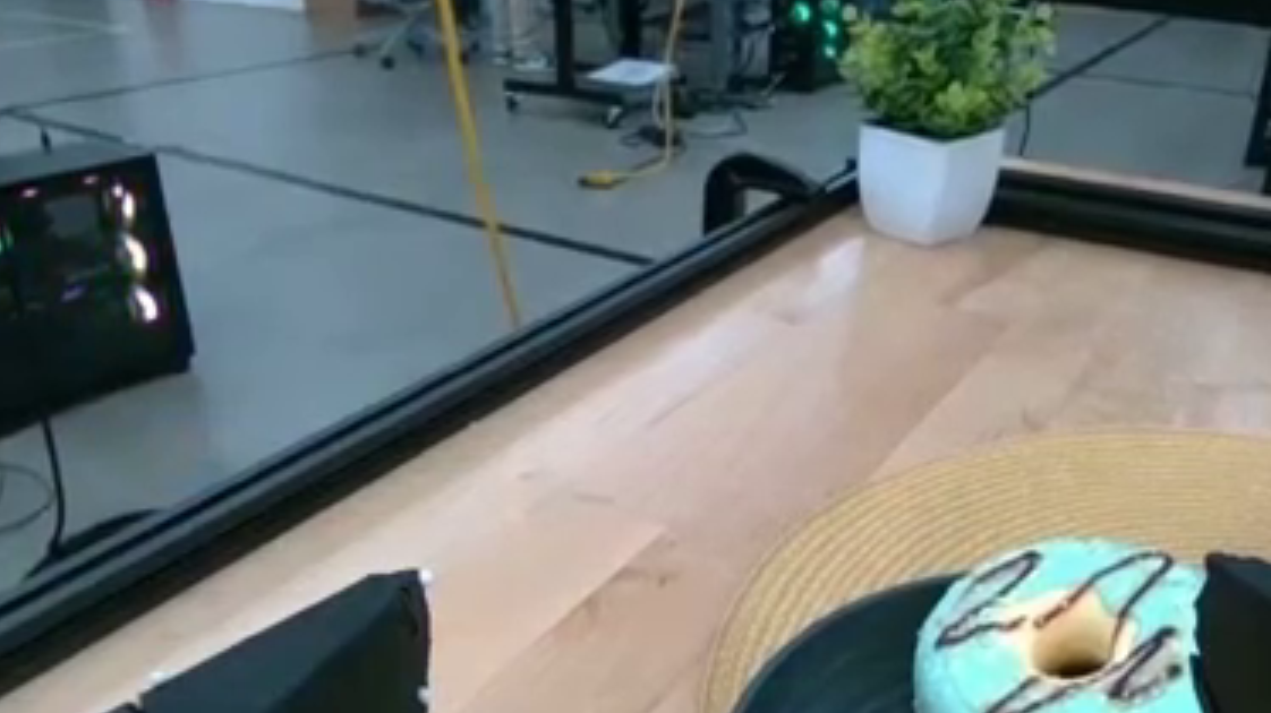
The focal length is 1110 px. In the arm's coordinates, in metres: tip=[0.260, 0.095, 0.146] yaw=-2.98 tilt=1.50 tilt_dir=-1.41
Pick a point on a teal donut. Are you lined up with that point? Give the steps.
Teal donut: pixel (1058, 636)
Going straight down, the gripper lands: below the image
Gap right in the image ≈ 0.085 m
Gap up in the image ≈ 0.141 m
Image right, in the arm's axes = (cos(yaw), sin(yaw)) = (cos(-2.98), sin(-2.98)) = (-0.987, -0.161)
Image up, in the arm's axes = (-sin(yaw), cos(yaw)) = (0.161, -0.987)
Move = gap right × image right + gap up × image up = 0.085 × (-0.987, -0.161) + 0.141 × (0.161, -0.987) = (-0.061, -0.153) m
New position = tip + move = (0.260, 0.095) + (-0.061, -0.153) = (0.199, -0.058) m
Distance to move = √((-0.061)² + (-0.153)²) = 0.165 m
Lined up (within 0.02 m)? 0.165 ≥ 0.02, so no
